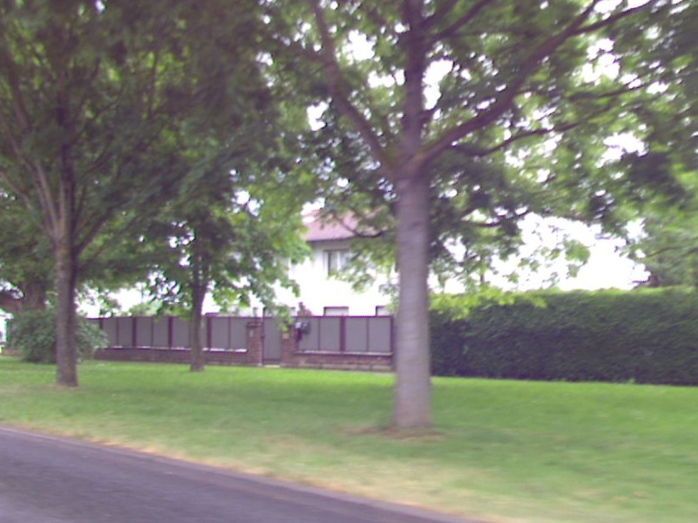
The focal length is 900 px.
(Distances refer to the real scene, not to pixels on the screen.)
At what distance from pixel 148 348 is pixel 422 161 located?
30475mm

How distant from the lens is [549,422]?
1164 centimetres

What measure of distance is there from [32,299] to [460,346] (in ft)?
60.3

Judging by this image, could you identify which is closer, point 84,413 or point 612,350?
point 84,413

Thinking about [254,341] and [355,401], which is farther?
[254,341]

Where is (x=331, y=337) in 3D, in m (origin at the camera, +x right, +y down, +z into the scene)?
(-0.50, 2.62, 32.36)

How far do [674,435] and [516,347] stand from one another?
15.7 m

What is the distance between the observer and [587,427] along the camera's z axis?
1096cm

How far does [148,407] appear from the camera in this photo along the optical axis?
13737 mm

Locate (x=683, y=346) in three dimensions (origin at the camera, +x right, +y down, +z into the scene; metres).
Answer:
(8.72, 2.13, 22.48)

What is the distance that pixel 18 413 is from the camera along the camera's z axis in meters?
12.5

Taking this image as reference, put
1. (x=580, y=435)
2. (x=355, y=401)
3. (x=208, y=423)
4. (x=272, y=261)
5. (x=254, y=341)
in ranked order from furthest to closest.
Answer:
1. (x=254, y=341)
2. (x=272, y=261)
3. (x=355, y=401)
4. (x=208, y=423)
5. (x=580, y=435)

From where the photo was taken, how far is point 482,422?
11.5 m

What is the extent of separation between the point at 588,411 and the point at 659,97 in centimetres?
469

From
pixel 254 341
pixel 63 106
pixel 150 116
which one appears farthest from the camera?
pixel 254 341

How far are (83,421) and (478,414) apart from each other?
16.9ft

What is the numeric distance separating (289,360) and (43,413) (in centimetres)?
2088

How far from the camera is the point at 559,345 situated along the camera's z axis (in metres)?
25.0

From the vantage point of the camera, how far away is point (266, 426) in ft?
35.8

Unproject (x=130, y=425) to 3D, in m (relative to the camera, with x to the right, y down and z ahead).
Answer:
(-2.55, 1.91, 11.28)

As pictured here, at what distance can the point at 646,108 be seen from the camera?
1278 cm

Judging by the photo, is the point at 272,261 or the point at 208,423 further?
the point at 272,261

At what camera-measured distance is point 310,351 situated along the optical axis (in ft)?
108
